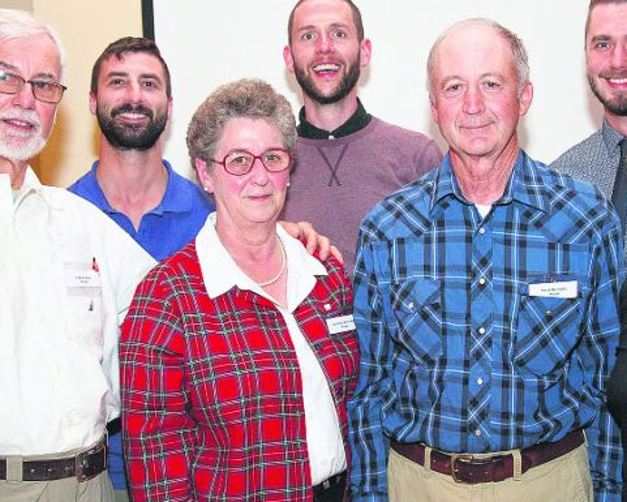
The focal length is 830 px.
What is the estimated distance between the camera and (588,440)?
86.5 inches

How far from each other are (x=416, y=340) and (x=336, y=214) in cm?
95

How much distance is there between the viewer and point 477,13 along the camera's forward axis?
383 cm

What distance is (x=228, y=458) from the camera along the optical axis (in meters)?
2.01

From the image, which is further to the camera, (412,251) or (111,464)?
(111,464)

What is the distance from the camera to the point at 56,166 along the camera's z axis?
396 cm

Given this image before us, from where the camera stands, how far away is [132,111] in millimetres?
3069

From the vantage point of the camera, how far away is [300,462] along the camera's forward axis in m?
2.04

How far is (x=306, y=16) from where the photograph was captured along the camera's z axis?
3273 millimetres

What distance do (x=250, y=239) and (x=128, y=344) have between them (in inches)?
16.8

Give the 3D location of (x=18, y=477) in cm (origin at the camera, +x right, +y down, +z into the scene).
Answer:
(-71, 55, 202)

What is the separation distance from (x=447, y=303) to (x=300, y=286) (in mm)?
400

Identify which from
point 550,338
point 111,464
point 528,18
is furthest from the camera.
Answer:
point 528,18

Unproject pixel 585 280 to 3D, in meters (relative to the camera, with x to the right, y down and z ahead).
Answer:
(0.70, 0.08, 2.10)

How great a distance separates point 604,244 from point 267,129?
94 cm

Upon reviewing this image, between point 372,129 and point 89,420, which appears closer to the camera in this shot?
point 89,420

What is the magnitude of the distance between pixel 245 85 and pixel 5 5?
402 cm

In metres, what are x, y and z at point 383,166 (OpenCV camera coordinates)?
(0.26, -0.32, 3.08)

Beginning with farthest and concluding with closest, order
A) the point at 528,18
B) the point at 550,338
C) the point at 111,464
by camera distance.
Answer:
the point at 528,18 > the point at 111,464 > the point at 550,338

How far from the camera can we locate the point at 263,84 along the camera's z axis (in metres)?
2.22

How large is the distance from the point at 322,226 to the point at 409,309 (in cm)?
89

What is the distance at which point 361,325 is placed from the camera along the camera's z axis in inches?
88.6

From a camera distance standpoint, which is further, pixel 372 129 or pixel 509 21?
pixel 509 21
